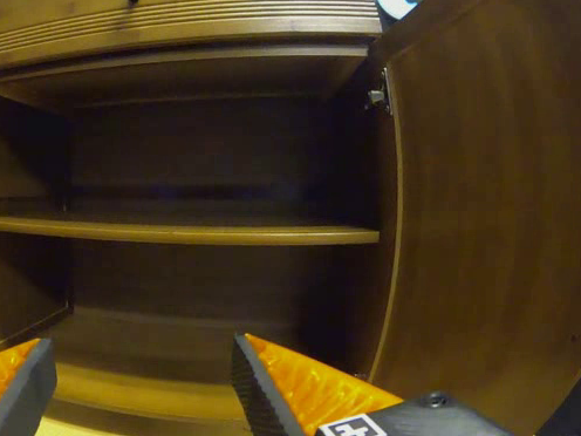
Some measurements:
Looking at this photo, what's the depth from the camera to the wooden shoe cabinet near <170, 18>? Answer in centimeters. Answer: 33.8cm
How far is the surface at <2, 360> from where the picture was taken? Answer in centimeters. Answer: 10.1cm
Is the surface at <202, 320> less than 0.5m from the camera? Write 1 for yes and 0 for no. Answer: 0
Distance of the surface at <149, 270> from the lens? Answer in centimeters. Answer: 67.6cm
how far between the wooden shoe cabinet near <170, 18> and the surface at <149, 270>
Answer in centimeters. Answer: 51.8cm
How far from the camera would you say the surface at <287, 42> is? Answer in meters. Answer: 0.363m
